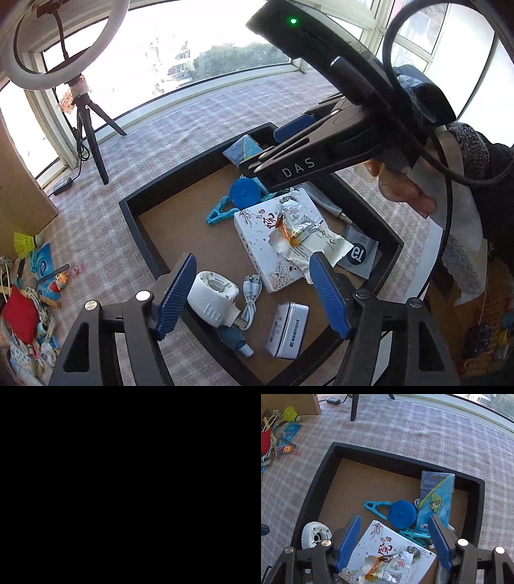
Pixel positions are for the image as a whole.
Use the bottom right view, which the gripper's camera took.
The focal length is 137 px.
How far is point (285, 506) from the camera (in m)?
0.253
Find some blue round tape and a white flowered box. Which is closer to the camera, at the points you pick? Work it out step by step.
Blue round tape: at (402, 513), depth ~ 23.1 cm
White flowered box: at (378, 545), depth ~ 19.2 cm
Compare the depths: 19.2 < 23.1
Answer: white flowered box
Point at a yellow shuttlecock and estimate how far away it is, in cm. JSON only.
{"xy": [291, 413], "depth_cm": 33.0}
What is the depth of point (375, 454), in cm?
24.7
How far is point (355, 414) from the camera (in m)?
0.335
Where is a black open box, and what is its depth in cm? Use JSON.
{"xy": [314, 488], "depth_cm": 22.1}
